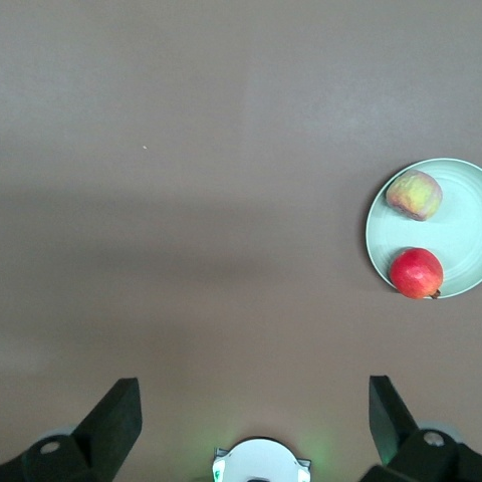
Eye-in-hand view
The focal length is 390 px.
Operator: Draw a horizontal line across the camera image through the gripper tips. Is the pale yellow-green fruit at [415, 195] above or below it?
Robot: above
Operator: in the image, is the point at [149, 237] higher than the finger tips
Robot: yes
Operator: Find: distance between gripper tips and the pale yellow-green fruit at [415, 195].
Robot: 44.2 cm
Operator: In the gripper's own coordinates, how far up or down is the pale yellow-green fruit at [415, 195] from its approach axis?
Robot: up by 8.1 cm
